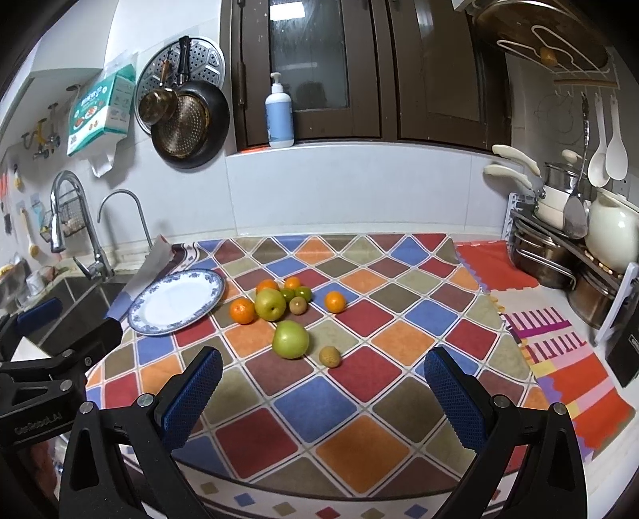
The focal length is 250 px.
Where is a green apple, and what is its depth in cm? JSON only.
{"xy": [291, 337], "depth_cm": 29.2}
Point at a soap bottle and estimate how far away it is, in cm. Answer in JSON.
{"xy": [278, 103], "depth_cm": 44.2}
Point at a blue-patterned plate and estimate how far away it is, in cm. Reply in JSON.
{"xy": [171, 303], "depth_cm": 42.4}
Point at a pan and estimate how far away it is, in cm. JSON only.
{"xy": [191, 137], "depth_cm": 43.8}
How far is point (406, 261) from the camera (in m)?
0.525
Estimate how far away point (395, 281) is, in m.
0.458
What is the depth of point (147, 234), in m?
0.510
